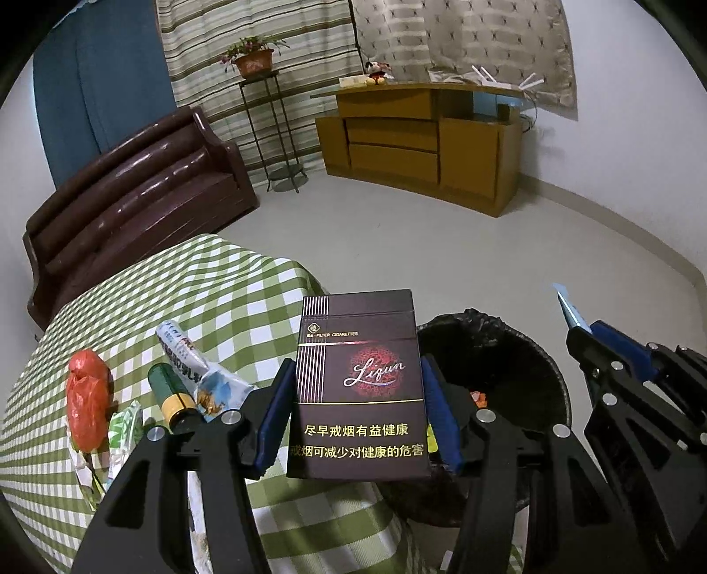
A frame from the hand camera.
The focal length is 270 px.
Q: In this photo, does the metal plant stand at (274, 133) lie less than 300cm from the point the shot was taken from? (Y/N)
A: Y.
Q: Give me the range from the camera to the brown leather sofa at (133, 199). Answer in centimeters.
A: 134.0cm.
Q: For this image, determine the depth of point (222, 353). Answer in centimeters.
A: 16.0cm.
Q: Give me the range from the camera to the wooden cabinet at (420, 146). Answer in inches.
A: 48.2in.
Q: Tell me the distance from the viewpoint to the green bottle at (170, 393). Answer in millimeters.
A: 129mm.
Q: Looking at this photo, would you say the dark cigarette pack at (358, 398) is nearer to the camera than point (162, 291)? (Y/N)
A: Y.
